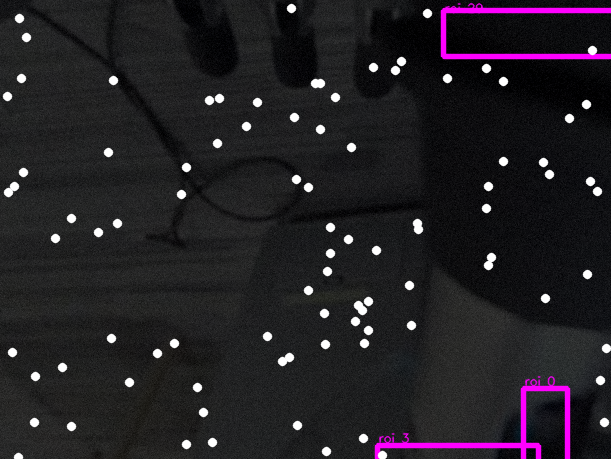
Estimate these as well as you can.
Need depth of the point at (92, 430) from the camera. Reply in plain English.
The point at (92, 430) appears at a camera distance of 45.4 inches.

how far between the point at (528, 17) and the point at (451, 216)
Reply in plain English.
The vector from the point at (528, 17) to the point at (451, 216) has a length of 1.3 inches.

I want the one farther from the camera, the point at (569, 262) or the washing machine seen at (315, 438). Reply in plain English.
From the camera's viewpoint, the farther of the point at (569, 262) and the washing machine seen at (315, 438) is the washing machine seen at (315, 438).

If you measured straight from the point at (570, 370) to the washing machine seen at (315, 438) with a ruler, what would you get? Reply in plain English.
The distance of the point at (570, 370) from the washing machine seen at (315, 438) is about 14.1 inches.

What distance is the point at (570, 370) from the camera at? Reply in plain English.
The z-distance from the camera to the point at (570, 370) is 3.7 inches.

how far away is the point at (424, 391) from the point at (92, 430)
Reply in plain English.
The point at (424, 391) lies at a distance from the point at (92, 430) of about 46.4 inches.

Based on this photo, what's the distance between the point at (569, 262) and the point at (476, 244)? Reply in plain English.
Going straight from the point at (569, 262) to the point at (476, 244) covers 0.5 inches.

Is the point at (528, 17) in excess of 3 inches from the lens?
no

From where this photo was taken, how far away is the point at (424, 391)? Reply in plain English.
The distance from the camera to the point at (424, 391) comes out to 4.7 inches.

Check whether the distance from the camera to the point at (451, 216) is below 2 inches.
no

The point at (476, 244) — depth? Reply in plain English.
The point at (476, 244) lies at roughly 3.0 inches from the camera.

